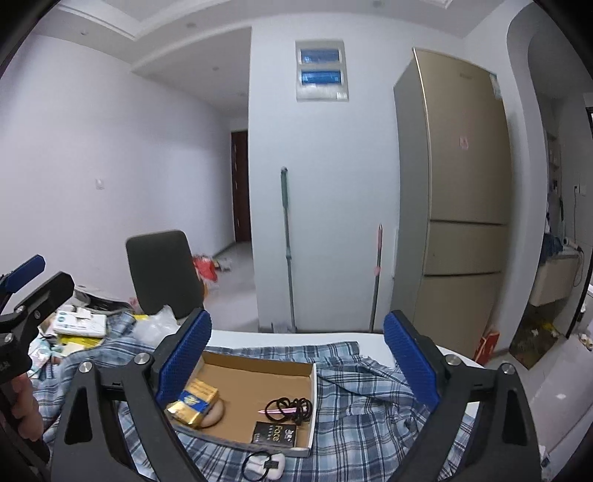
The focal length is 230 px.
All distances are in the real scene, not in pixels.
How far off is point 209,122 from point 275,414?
3.821 meters

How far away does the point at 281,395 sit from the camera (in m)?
0.350

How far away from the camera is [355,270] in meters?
1.456

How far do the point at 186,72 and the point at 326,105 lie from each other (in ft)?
5.835

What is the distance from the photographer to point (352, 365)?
0.401 meters

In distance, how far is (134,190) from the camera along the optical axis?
5.776 feet

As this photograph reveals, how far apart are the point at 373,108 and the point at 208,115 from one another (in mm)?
2864

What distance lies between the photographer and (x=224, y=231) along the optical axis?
391.1 cm

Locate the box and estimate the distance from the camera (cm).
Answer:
(259, 370), 40.4 cm

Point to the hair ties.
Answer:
[291, 405]

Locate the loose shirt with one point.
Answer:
(371, 400)

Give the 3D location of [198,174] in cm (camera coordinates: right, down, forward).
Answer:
(-139.7, -105.8, 296.1)

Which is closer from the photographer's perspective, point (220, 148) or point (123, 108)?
point (123, 108)

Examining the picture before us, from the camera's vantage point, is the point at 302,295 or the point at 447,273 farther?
the point at 302,295

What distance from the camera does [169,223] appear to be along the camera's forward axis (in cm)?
237.4

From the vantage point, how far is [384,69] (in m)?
1.076

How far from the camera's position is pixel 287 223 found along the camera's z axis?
143.1cm

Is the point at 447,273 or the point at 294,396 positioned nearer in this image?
the point at 294,396

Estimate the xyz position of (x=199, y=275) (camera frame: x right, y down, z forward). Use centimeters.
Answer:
(-107.1, 30.8, 239.4)

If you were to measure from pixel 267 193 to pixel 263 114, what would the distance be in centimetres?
53.6
